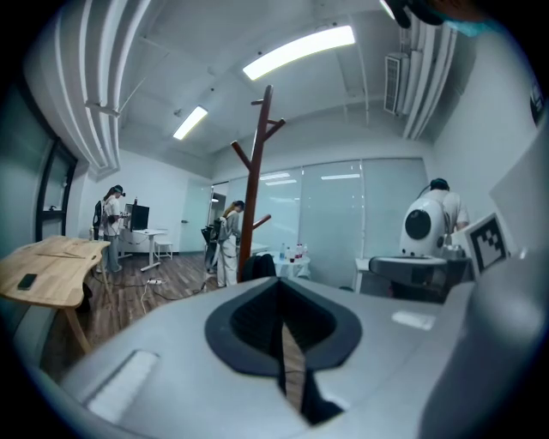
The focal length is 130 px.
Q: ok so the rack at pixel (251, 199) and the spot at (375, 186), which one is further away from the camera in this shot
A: spot at (375, 186)
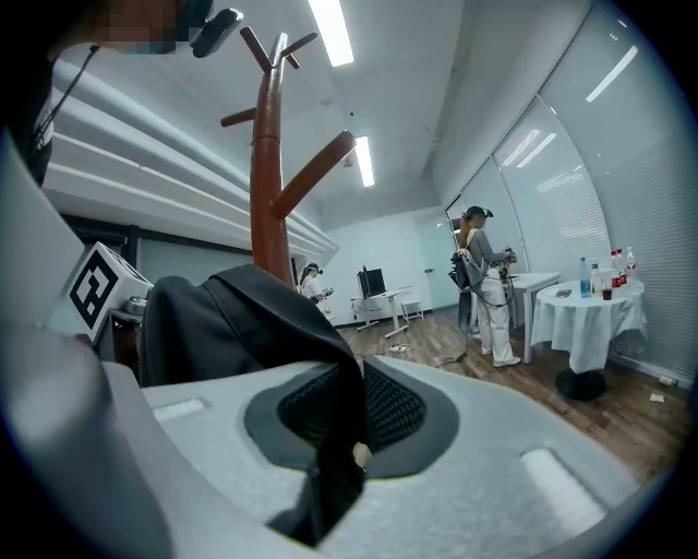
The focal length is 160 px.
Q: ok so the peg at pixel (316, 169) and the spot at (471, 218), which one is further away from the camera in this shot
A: spot at (471, 218)
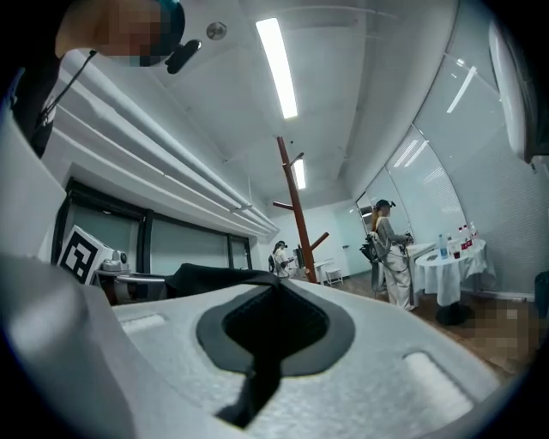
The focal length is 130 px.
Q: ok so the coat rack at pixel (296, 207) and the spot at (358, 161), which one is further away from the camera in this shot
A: spot at (358, 161)
